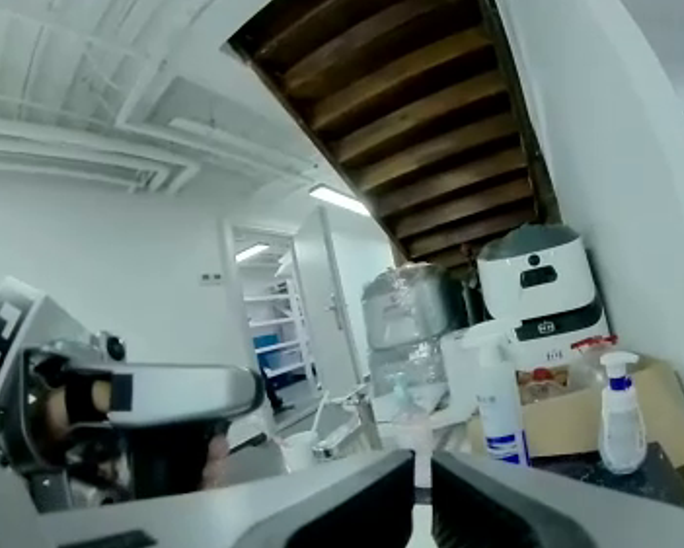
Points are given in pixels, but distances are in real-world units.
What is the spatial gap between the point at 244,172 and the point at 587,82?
268.8 centimetres

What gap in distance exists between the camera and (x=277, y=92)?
168.8 cm

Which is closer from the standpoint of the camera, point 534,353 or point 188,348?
point 534,353

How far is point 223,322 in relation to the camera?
2.542m

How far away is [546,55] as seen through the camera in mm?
976

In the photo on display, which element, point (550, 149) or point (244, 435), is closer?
point (550, 149)

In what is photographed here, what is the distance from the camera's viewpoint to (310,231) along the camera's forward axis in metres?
3.053

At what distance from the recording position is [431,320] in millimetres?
1507

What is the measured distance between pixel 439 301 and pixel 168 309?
6.545 ft

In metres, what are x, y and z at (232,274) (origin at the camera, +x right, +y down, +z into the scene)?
(-1.000, -0.009, 2.763)

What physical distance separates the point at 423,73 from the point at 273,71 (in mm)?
879

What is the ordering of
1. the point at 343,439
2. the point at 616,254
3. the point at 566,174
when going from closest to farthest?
1. the point at 343,439
2. the point at 616,254
3. the point at 566,174

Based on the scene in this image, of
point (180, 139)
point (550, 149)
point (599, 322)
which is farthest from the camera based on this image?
point (180, 139)

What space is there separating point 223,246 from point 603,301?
294.8 centimetres

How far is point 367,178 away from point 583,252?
5.041ft

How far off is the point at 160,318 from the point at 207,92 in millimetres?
1585

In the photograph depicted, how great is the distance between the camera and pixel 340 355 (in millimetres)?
2766

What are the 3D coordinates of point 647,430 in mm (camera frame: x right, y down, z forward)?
(685, 356, 381)

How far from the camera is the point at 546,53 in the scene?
0.970 m

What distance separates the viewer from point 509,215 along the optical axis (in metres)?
2.142

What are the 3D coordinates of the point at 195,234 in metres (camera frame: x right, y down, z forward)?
(-1.270, -0.346, 2.583)

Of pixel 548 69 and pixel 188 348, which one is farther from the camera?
pixel 188 348

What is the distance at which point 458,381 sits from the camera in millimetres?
1075
